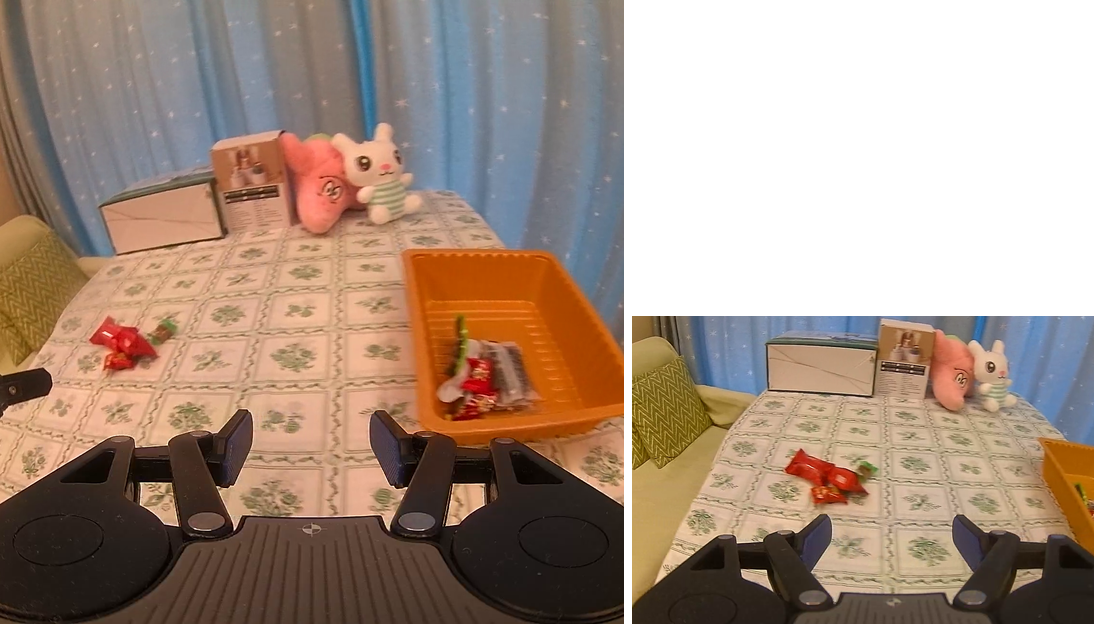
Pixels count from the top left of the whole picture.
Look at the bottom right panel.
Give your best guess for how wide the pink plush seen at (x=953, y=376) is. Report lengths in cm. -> 11.6 cm.
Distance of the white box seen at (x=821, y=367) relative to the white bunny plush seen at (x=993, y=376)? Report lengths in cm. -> 43.3 cm.
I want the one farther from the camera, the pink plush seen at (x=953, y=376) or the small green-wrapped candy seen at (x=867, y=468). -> The pink plush.
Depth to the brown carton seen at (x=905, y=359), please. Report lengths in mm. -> 646 mm.
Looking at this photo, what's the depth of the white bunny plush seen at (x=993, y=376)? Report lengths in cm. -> 65.2 cm.
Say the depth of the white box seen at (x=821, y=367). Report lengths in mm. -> 621 mm.
